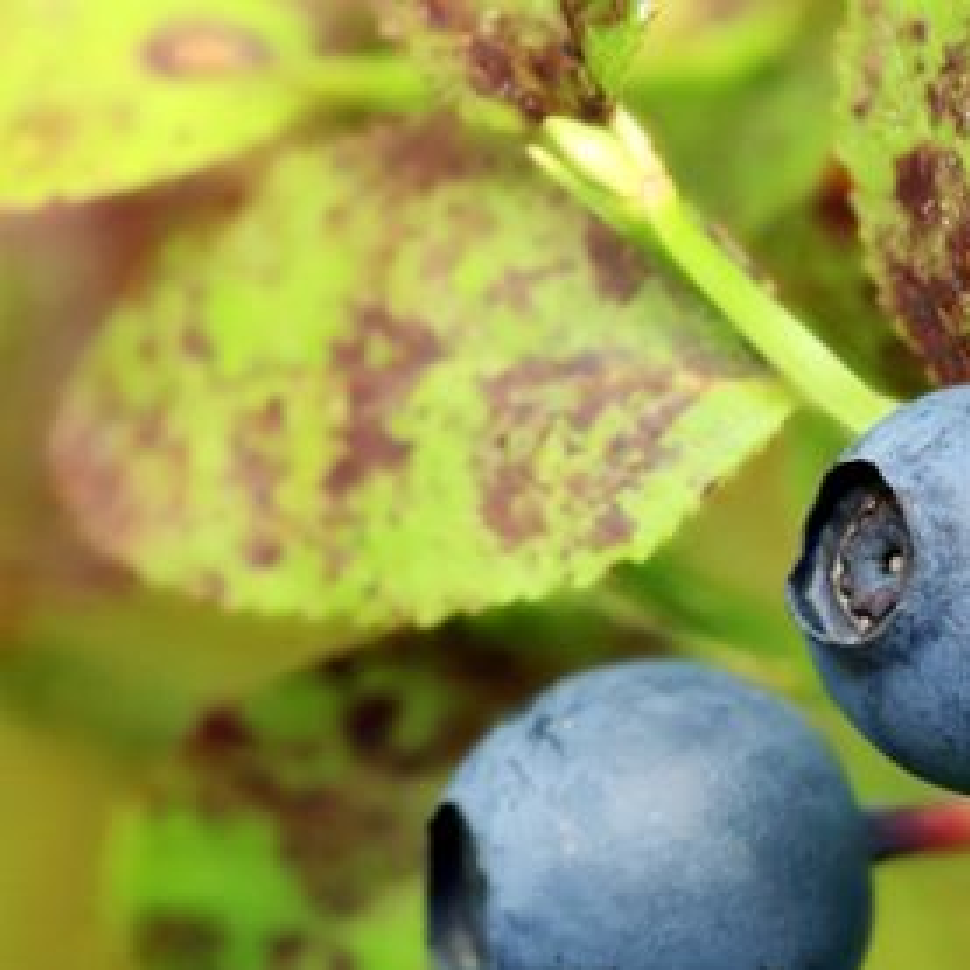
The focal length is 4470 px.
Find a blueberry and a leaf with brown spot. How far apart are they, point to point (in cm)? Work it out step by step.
Blueberry: at (653, 877), depth ≈ 8.2 cm
Leaf with brown spot: at (404, 390), depth ≈ 9.1 cm
Difference across the image ≈ 1.1 cm
Depth difference = 9.1 - 8.2 = 0.9 cm
Distance = √(difference across the image² + depth difference²) = √(1.1² + 0.9²) = 1.4 cm
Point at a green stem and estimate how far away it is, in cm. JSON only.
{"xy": [698, 257], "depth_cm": 8.4}
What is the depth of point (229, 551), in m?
0.094
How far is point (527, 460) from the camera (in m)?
0.087
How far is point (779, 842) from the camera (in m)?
0.083
